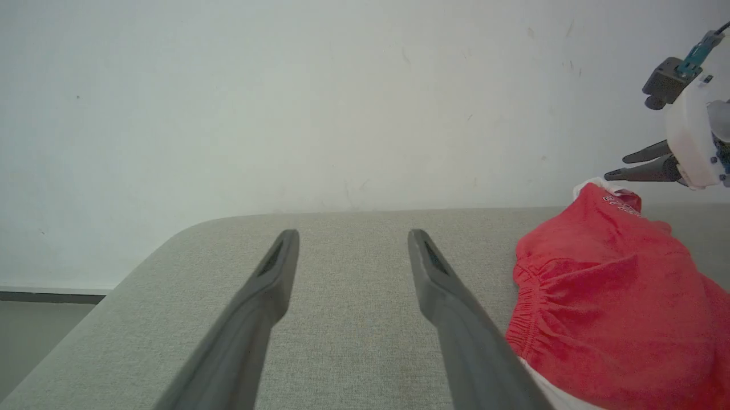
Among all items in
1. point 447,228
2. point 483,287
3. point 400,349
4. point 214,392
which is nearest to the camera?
point 214,392

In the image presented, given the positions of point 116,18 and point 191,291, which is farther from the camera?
point 116,18

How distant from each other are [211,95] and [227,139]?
8.6 cm

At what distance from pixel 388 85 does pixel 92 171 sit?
0.678m

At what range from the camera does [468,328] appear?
0.066 meters

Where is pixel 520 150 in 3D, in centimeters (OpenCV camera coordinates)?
(30.3, -9.5, 54.6)

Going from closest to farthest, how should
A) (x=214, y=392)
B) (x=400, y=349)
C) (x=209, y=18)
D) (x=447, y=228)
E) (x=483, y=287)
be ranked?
(x=214, y=392)
(x=400, y=349)
(x=483, y=287)
(x=447, y=228)
(x=209, y=18)

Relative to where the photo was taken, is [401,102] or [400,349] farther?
[401,102]

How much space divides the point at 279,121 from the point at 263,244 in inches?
10.32

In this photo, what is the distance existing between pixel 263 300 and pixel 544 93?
58.5 cm

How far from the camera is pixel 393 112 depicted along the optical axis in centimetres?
52.4

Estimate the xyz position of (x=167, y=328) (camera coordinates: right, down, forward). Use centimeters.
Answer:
(-19.2, 12.7, 27.0)

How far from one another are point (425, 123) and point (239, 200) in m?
0.433

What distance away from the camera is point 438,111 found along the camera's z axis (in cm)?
51.9

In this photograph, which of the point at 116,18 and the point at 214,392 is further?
the point at 116,18

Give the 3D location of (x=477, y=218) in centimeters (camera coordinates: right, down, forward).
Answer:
(16.7, 3.0, 41.8)

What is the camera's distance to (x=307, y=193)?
24.23 inches

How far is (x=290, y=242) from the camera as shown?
9.3cm

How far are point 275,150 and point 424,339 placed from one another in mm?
460

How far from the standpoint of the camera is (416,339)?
0.770 feet

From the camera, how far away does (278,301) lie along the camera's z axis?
7.9 cm

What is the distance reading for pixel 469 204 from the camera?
608mm

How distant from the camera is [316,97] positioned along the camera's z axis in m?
0.518
